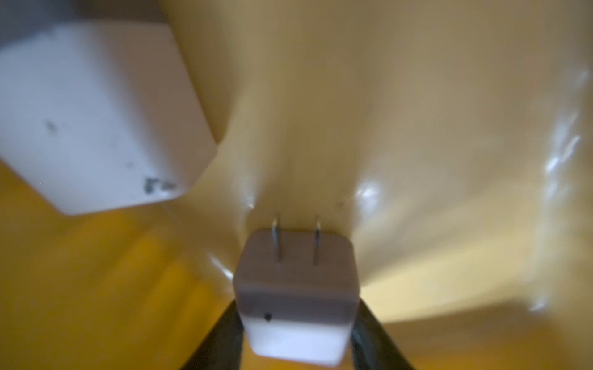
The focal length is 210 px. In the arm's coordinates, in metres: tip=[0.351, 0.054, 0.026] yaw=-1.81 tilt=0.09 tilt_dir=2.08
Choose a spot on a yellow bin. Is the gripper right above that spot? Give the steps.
Yellow bin: at (449, 144)
Where the gripper would land: (294, 306)
Error right in the image ≈ 0.046 m
Error up in the image ≈ 0.071 m
Image right, in the arm's axes = (cos(yaw), sin(yaw)) = (cos(-1.81), sin(-1.81)) = (-0.237, -0.972)
Image up, in the arm's axes = (-sin(yaw), cos(yaw)) = (0.972, -0.237)
Move = error right × image right + error up × image up = 0.046 × (-0.237, -0.972) + 0.071 × (0.972, -0.237) = (0.058, -0.062) m
Target = tip + move = (0.351, 0.054) + (0.058, -0.062) = (0.409, -0.008) m
Length of the move = √(0.058² + (-0.062)²) = 0.085 m
Lined up (within 0.02 m)? 0.085 ≥ 0.02, so no
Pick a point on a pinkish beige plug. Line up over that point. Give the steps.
Pinkish beige plug: at (295, 278)
Where the gripper would land: (294, 306)
Error right in the image ≈ 0.001 m
Error up in the image ≈ 0.030 m
Image right, in the arm's axes = (cos(yaw), sin(yaw)) = (cos(-1.81), sin(-1.81)) = (-0.237, -0.972)
Image up, in the arm's axes = (-sin(yaw), cos(yaw)) = (0.972, -0.237)
Move = error right × image right + error up × image up = 0.001 × (-0.237, -0.972) + 0.030 × (0.972, -0.237) = (0.029, -0.008) m
Target = tip + move = (0.351, 0.054) + (0.029, -0.008) = (0.380, 0.046) m
Length of the move = √(0.029² + (-0.008)²) = 0.030 m
Lined up before the move (within 0.02 m)? 0.030 ≥ 0.02, so no
